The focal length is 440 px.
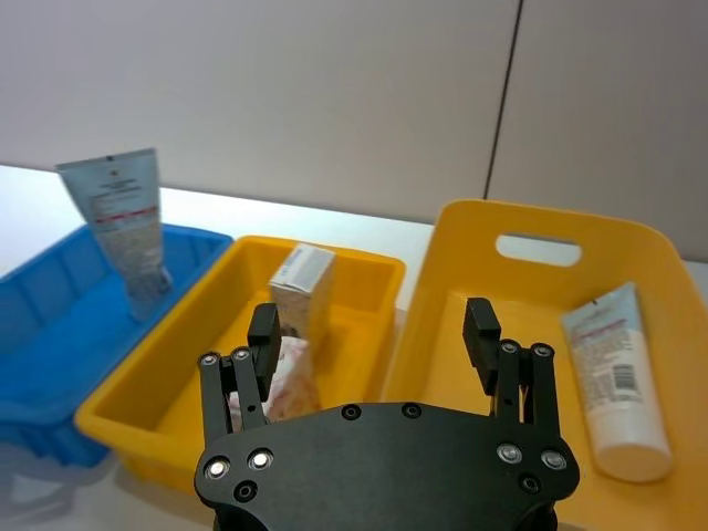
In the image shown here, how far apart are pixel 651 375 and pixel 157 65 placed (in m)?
0.636

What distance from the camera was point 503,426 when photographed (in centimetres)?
11.5

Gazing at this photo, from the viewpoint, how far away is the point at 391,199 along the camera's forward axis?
1.918ft

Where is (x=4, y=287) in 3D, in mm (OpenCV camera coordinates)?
(-327, 21, 400)

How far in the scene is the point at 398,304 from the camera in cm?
46.8

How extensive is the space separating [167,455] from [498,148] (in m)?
0.442

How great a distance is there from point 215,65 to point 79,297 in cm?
31.7

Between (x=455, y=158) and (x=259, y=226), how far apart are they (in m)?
0.275

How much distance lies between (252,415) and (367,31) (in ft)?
1.452

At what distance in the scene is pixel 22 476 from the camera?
0.322m

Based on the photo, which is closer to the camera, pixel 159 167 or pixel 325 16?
pixel 325 16

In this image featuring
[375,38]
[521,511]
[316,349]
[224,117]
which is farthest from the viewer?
[224,117]

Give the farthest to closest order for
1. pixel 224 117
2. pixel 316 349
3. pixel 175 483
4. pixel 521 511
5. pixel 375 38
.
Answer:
pixel 224 117 > pixel 375 38 > pixel 316 349 > pixel 175 483 > pixel 521 511

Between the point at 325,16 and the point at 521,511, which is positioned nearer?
the point at 521,511

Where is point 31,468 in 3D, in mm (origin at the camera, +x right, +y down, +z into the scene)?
(-245, 155, 326)

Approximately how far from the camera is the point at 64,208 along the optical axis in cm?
63.5

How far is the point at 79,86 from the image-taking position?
60.7 cm

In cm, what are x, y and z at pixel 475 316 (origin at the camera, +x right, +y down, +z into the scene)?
(4.6, 2.0, 16.6)

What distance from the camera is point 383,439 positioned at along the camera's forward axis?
0.113 metres

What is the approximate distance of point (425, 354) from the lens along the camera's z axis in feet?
1.300

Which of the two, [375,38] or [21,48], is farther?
[21,48]

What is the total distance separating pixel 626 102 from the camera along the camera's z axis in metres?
0.432

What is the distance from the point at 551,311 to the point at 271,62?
42.5cm
